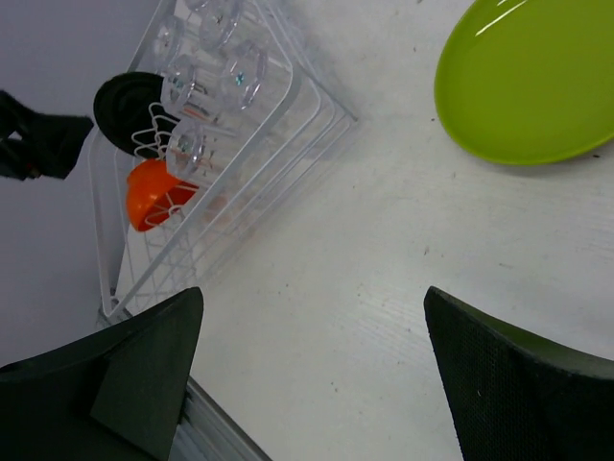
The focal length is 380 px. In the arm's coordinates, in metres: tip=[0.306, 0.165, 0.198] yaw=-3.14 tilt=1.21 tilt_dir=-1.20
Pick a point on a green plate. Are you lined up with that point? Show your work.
Green plate: pixel (528, 82)
Going straight down, the gripper lands at: (482, 293)
Gap right in the image ~ 0.048 m
Gap up in the image ~ 0.147 m
Image right, in the arm's axes = (cos(yaw), sin(yaw)) = (cos(-3.14), sin(-3.14)) = (-1.000, -0.002)
Image up, in the arm's axes = (-sin(yaw), cos(yaw)) = (0.002, -1.000)
Move = gap right * image right + gap up * image up = 0.048 * (-1.000, -0.002) + 0.147 * (0.002, -1.000) = (-0.048, -0.147) m
Goal = tip + move = (0.306, 0.165) + (-0.048, -0.147) = (0.258, 0.018) m
Distance to move = sqrt((-0.048)**2 + (-0.147)**2) = 0.155 m
Lined up (within 0.02 m)? 0.155 >= 0.02, so no
